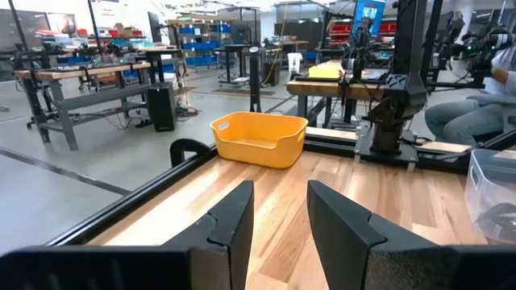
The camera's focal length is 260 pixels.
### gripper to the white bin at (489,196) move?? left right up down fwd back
Right 29.0 cm / down 12.0 cm / forward 20.0 cm

